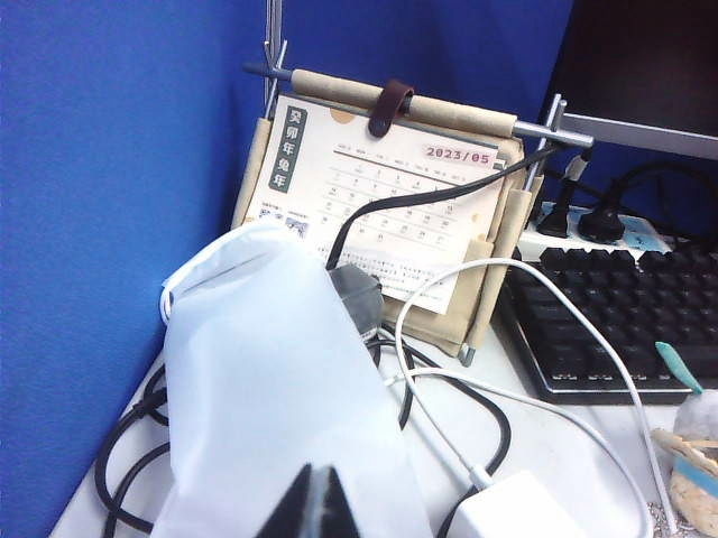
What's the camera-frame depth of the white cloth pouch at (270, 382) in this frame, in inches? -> about 9.1 inches
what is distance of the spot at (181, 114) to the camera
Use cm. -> about 30.1 centimeters
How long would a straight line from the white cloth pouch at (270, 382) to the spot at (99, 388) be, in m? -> about 0.088 meters
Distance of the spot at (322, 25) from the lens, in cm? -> about 48.9 centimeters
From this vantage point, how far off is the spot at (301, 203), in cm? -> about 35.6 centimeters
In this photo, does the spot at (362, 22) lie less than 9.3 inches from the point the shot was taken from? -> no
